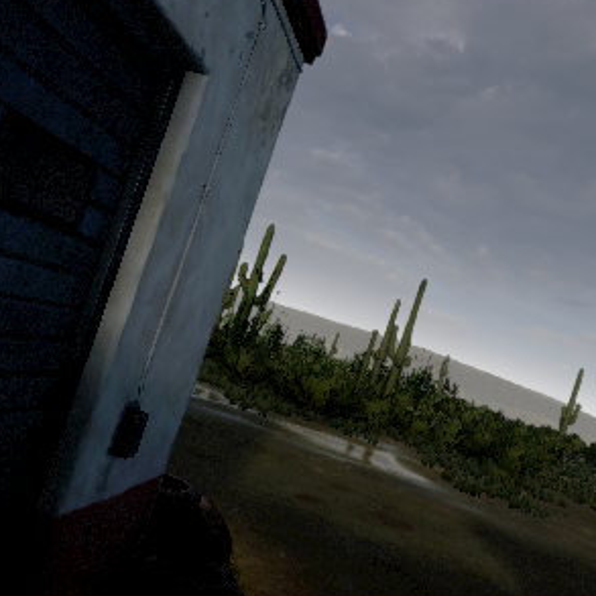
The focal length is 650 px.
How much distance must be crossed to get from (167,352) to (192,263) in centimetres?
57

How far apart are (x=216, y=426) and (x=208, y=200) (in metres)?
11.3

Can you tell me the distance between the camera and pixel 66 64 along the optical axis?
2671 mm

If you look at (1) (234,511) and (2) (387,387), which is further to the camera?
(2) (387,387)

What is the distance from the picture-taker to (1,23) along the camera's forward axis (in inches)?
90.7

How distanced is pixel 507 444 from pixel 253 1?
23293 millimetres

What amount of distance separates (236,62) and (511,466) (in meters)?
21.4

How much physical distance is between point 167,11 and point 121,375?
1809 mm

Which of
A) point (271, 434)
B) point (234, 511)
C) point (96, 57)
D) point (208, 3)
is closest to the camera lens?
point (96, 57)

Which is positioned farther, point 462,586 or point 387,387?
point 387,387

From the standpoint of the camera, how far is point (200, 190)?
3808mm

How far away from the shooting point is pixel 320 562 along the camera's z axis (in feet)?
23.3

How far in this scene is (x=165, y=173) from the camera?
11.3 ft

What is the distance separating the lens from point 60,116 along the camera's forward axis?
273 cm

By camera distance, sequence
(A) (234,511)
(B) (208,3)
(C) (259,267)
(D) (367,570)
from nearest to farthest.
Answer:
(B) (208,3), (D) (367,570), (A) (234,511), (C) (259,267)

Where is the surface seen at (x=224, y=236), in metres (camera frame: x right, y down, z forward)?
(-0.48, -0.40, 4.41)

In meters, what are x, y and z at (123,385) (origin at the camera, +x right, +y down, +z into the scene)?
(-0.94, 0.48, 3.62)

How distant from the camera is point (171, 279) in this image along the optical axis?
12.5 ft

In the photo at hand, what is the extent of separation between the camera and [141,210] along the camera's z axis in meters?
3.44

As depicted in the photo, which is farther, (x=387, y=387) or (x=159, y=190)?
(x=387, y=387)

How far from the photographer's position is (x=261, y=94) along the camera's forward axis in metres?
4.26

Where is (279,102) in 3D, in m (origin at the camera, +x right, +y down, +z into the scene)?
(-0.11, -1.35, 4.63)

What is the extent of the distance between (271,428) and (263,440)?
2.78 m
